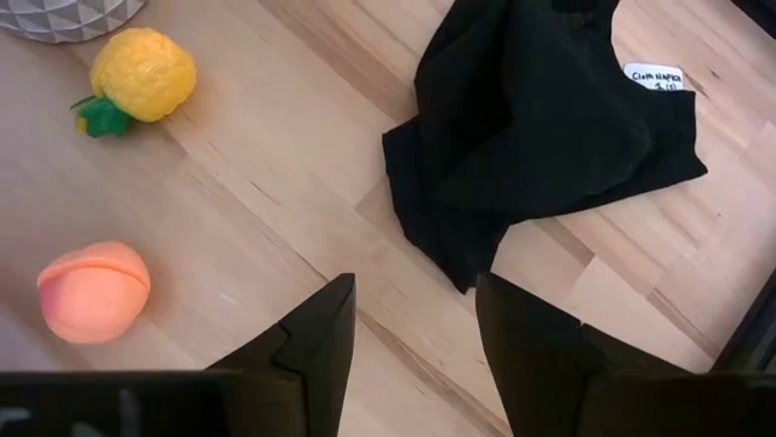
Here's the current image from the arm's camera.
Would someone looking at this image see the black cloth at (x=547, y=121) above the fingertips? yes
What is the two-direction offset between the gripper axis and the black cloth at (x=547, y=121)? 78 millimetres to the right / 31 millimetres up
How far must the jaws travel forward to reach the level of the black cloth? 124 millimetres
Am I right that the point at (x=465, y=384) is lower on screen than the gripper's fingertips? yes
